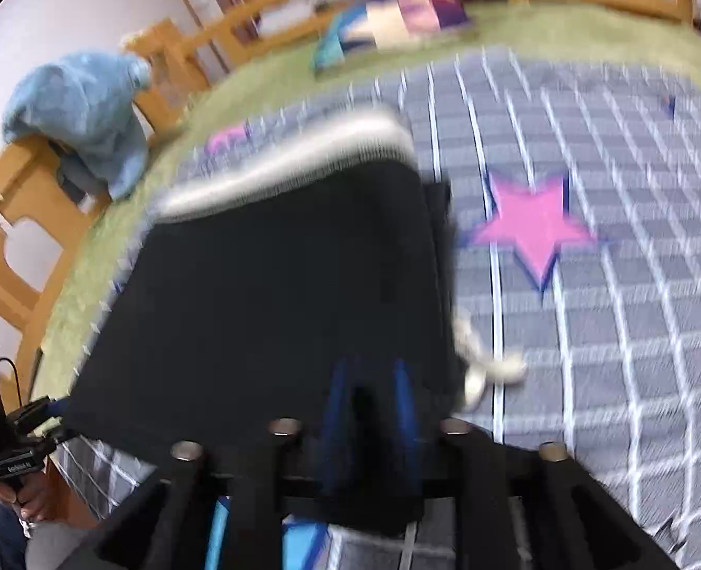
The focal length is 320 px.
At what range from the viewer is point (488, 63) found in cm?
34.7

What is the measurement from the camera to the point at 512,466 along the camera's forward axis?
64 millimetres

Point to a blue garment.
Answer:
[82, 110]

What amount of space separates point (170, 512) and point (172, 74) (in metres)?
1.319

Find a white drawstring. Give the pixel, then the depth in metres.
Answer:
[483,366], 0.165 metres

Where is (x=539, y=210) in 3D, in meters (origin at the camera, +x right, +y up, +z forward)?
(0.148, 0.059, 0.217)

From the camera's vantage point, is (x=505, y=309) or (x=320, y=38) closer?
(x=505, y=309)

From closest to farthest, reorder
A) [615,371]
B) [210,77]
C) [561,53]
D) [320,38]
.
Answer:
[615,371] → [561,53] → [320,38] → [210,77]

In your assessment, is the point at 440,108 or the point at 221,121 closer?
the point at 440,108

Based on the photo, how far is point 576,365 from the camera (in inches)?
5.91

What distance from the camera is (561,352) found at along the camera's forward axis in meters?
0.159

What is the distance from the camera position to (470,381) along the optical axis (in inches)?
6.46

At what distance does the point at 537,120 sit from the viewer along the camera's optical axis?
0.257m

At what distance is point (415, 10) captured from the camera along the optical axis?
472 mm

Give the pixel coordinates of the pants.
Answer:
[285, 287]

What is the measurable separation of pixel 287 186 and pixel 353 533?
9.65 inches

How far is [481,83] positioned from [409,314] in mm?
370

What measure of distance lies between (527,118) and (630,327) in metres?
0.232

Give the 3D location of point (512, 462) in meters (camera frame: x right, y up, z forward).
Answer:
(0.040, -0.045, 0.065)

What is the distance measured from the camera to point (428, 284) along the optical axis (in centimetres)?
15.4
